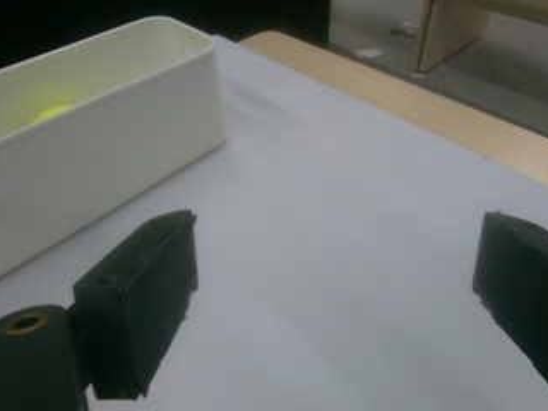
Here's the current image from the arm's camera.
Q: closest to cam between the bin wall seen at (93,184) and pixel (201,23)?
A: the bin wall seen at (93,184)
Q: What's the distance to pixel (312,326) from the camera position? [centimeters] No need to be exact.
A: 23 cm
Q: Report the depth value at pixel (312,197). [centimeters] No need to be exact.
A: 31 cm
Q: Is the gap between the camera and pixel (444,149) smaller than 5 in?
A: no
